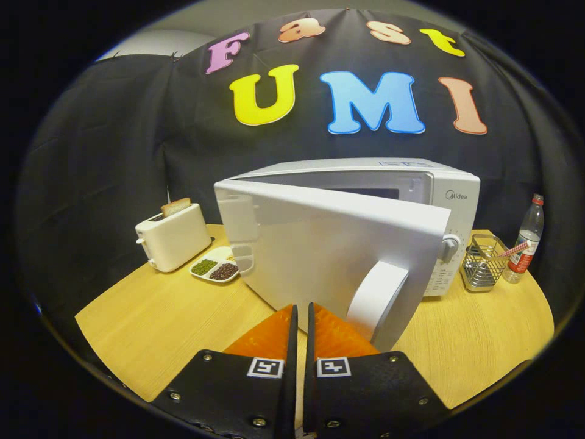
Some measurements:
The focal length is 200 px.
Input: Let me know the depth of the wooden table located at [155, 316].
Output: The wooden table located at [155, 316] sits about 316 mm away.
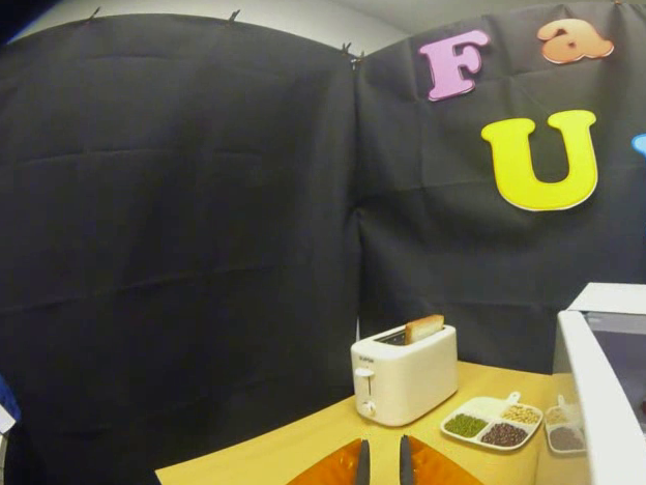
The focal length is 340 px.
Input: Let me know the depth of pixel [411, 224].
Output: Pixel [411, 224] sits about 983 mm away.
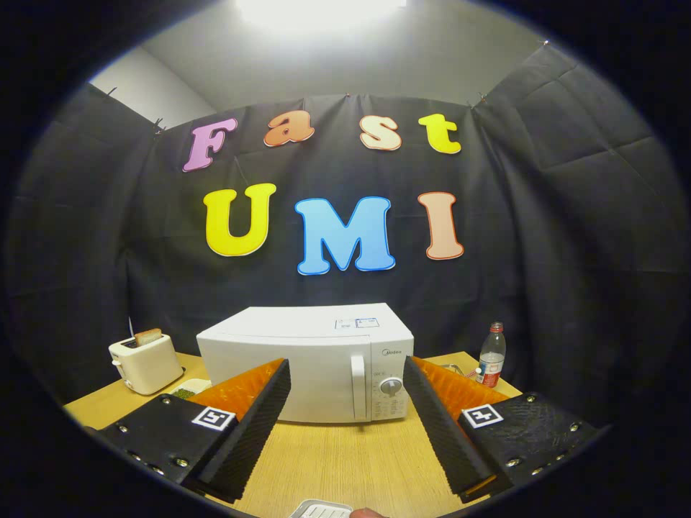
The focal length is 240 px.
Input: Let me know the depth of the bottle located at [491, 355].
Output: The bottle located at [491, 355] sits about 394 mm away.
